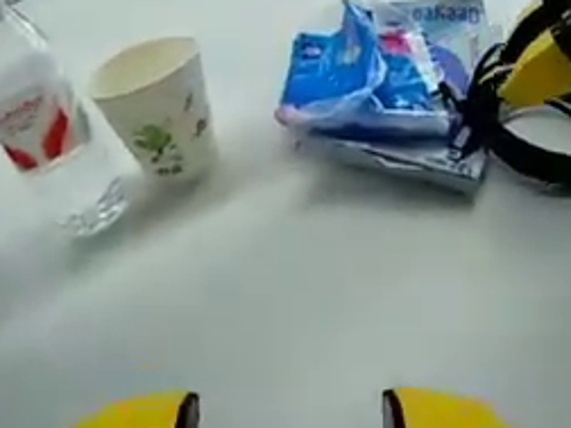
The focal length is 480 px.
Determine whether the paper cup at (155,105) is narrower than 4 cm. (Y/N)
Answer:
N
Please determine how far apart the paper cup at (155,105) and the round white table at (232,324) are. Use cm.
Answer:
Straight line: 12.7 cm.
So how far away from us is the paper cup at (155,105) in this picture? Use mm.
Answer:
I'd estimate 258 mm.
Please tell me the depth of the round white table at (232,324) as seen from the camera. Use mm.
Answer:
Around 224 mm.
